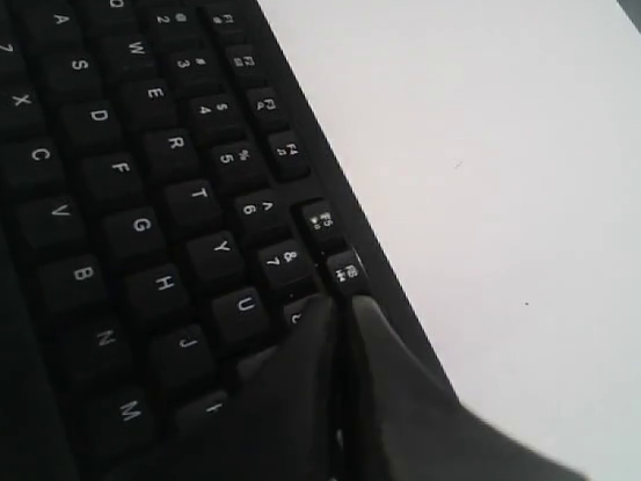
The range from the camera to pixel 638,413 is 0.245m.
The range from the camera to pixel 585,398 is 0.236m.
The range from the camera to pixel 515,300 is 0.242m.
